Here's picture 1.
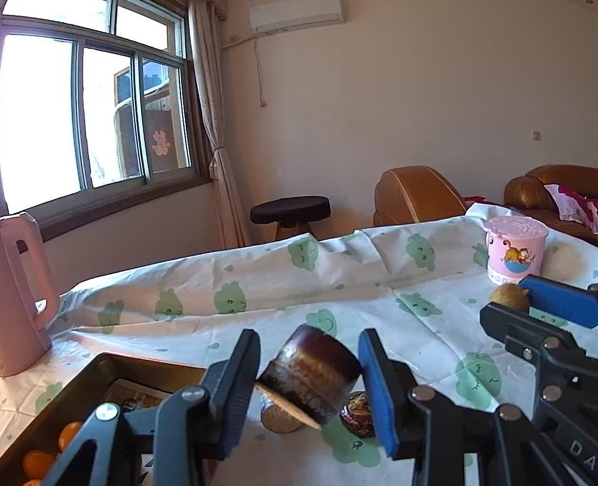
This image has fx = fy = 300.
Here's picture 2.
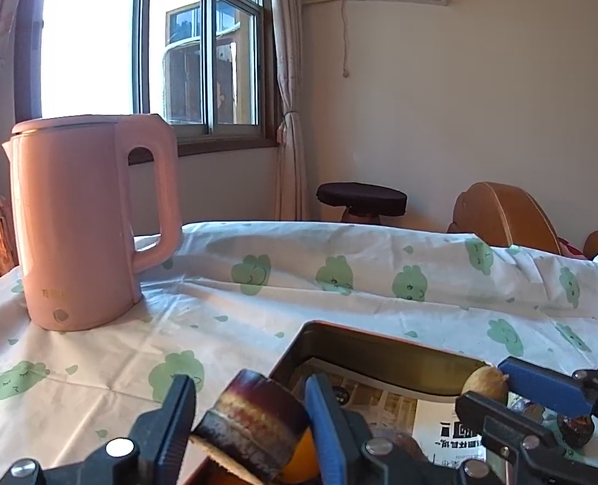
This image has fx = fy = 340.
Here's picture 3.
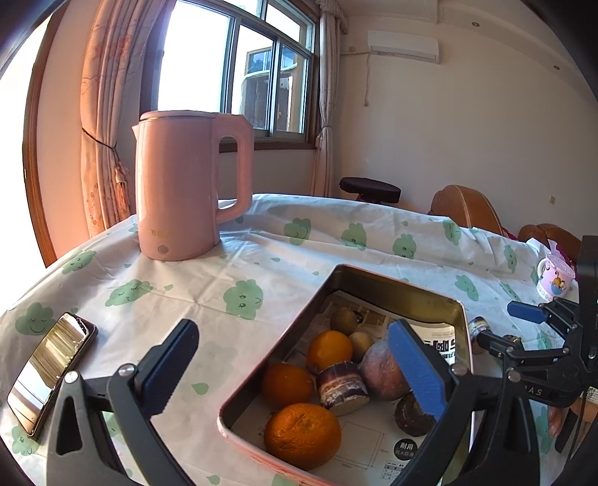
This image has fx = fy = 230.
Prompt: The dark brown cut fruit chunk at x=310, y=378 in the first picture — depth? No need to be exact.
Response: From where the picture was taken, the dark brown cut fruit chunk at x=310, y=378 in the first picture is about 0.1 m away.

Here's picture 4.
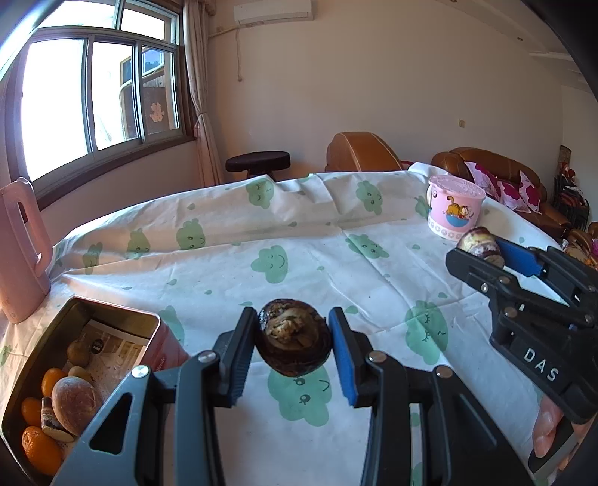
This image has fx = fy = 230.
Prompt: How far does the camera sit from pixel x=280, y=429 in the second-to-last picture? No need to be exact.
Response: Along the camera's viewing axis, pixel x=280, y=429 in the second-to-last picture is 0.1 m out.

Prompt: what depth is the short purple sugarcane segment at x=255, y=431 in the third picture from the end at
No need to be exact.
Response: Along the camera's viewing axis, the short purple sugarcane segment at x=255, y=431 in the third picture from the end is 0.1 m out.

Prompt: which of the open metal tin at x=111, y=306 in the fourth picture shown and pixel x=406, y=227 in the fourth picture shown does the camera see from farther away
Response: For the open metal tin at x=111, y=306 in the fourth picture shown versus pixel x=406, y=227 in the fourth picture shown, the deeper object is pixel x=406, y=227 in the fourth picture shown.

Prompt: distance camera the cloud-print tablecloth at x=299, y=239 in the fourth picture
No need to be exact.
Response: The camera's distance to the cloud-print tablecloth at x=299, y=239 in the fourth picture comes out to 0.3 m.

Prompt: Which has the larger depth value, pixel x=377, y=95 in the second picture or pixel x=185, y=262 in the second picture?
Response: Of pixel x=377, y=95 in the second picture and pixel x=185, y=262 in the second picture, the one sitting further away is pixel x=377, y=95 in the second picture.

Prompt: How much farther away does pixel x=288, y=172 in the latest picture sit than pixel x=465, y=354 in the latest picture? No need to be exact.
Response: The difference in camera distance, pixel x=288, y=172 in the latest picture minus pixel x=465, y=354 in the latest picture, is 2.2 m.

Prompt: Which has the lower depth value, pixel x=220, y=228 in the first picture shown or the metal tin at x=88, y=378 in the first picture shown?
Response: Checking pixel x=220, y=228 in the first picture shown against the metal tin at x=88, y=378 in the first picture shown, the one with less depth is the metal tin at x=88, y=378 in the first picture shown.

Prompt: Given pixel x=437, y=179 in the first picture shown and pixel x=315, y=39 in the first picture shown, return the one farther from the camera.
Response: Seen from the camera, of pixel x=437, y=179 in the first picture shown and pixel x=315, y=39 in the first picture shown the further one is pixel x=315, y=39 in the first picture shown.

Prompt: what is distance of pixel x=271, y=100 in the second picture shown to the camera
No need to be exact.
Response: The depth of pixel x=271, y=100 in the second picture shown is 2.2 m.

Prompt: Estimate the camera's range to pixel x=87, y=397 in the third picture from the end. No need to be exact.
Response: The scene depth at pixel x=87, y=397 in the third picture from the end is 0.2 m.

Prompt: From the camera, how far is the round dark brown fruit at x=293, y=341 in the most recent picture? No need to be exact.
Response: Relative to the camera, the round dark brown fruit at x=293, y=341 in the most recent picture sits at a depth of 0.1 m.

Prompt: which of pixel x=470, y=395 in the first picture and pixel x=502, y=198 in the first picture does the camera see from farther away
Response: Between pixel x=470, y=395 in the first picture and pixel x=502, y=198 in the first picture, the more distant from the lens is pixel x=502, y=198 in the first picture.

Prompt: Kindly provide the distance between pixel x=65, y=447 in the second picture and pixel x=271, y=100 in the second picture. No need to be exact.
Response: The direct distance between pixel x=65, y=447 in the second picture and pixel x=271, y=100 in the second picture works out to 2.4 m.

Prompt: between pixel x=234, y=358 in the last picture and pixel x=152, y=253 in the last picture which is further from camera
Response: Between pixel x=234, y=358 in the last picture and pixel x=152, y=253 in the last picture, the object deeper in the scene is pixel x=152, y=253 in the last picture.

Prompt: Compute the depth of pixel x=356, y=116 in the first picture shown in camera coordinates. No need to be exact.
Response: From the lens, pixel x=356, y=116 in the first picture shown is about 2.3 m away.

